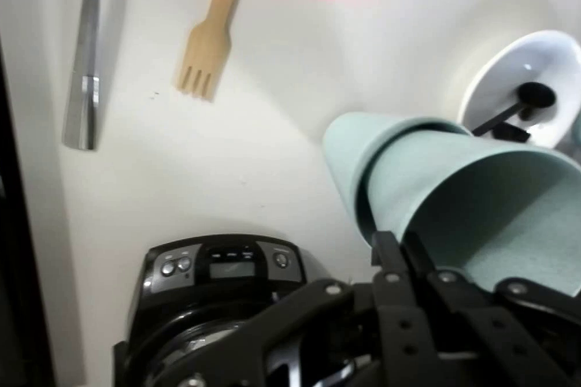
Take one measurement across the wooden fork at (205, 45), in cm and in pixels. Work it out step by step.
Physical span: about 3.0 cm
Edge pixels: (187, 39), (229, 53)
Apparent span = sqrt((229 - 187)^2 + (53 - 39)^2) = 44 px
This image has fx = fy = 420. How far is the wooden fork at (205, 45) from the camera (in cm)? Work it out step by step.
Depth = focal length * physical span / apparent span = 420 * 3.0 / 44 = 28.6 cm
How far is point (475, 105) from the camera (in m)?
0.379
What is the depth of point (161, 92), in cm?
30.6
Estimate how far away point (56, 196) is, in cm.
32.0
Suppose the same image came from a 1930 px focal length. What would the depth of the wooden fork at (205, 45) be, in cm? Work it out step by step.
Depth = focal length * physical span / apparent span = 1930 * 3.0 / 44 = 131.6 cm
